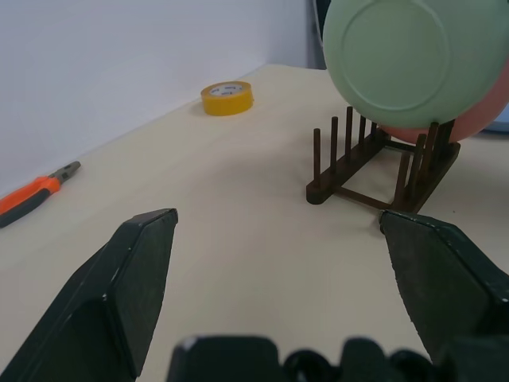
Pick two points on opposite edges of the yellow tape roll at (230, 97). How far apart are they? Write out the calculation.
Actual span ≈ 10.1 cm
Edge pixels: (202, 102), (252, 95)
Apparent span = √((252 - 202)² + (102 - 95)²) = 50 px
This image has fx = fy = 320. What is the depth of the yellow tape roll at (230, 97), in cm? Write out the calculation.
Depth = focal length × actual span / apparent span = 320 × 10.1 / 50 = 64.6 cm
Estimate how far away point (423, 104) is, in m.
0.299
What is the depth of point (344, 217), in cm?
34.4
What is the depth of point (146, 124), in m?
0.631
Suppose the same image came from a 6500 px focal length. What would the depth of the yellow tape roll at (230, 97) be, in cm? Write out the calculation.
Depth = focal length × actual span / apparent span = 6500 × 10.1 / 50 = 1313.0 cm
